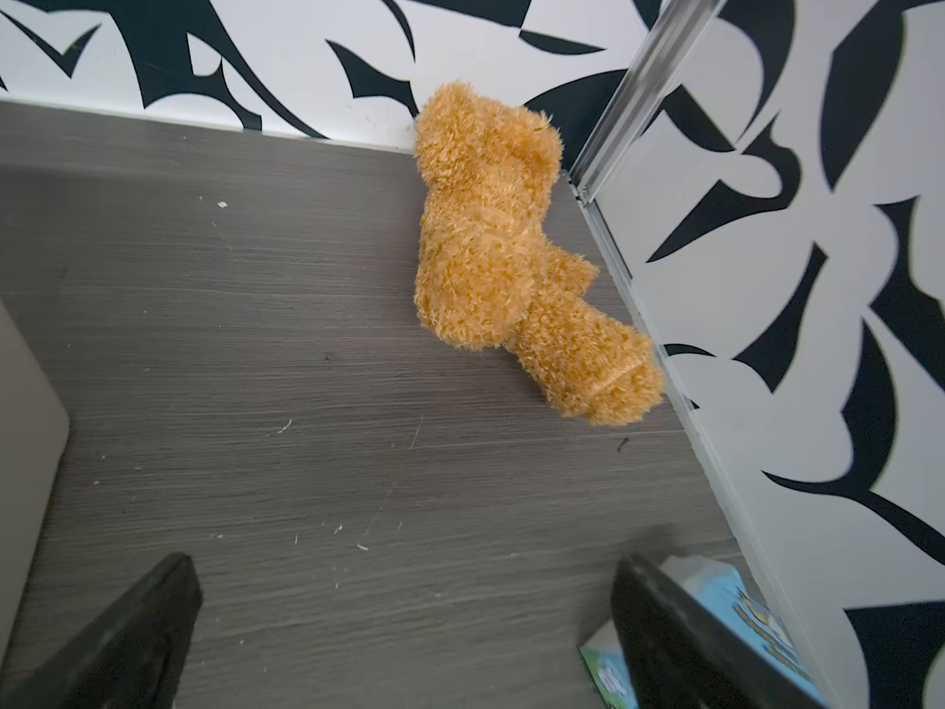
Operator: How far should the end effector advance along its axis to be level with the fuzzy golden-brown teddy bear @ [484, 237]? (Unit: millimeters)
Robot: 149 mm.
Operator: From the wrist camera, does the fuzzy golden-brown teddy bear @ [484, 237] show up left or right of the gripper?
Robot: Right.
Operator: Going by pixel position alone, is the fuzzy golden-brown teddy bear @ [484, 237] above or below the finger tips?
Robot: Above.
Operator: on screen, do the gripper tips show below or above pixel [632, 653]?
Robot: Above.
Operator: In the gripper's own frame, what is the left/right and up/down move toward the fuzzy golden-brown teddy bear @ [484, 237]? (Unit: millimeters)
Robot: 34 mm to the right, 29 mm up.
